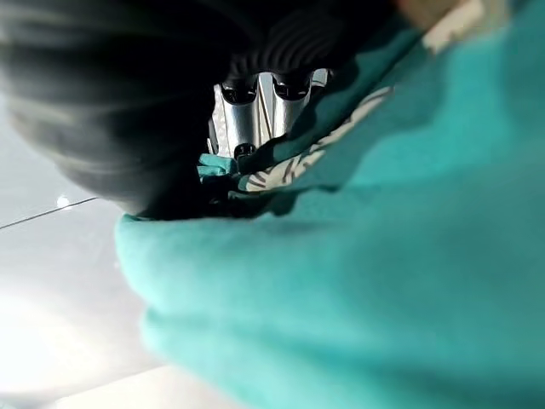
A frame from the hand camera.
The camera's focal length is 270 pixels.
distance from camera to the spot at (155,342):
0.101 m
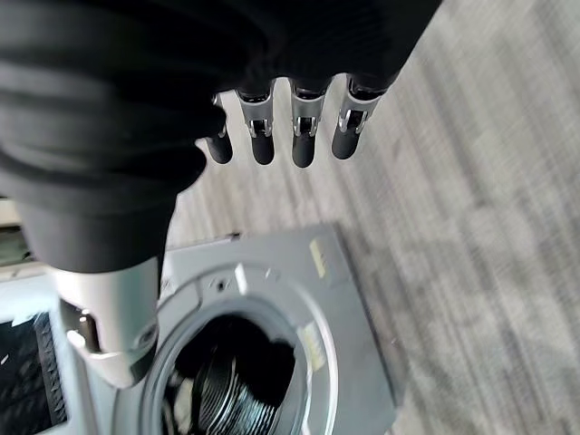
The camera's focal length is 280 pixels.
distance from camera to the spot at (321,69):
0.085 m
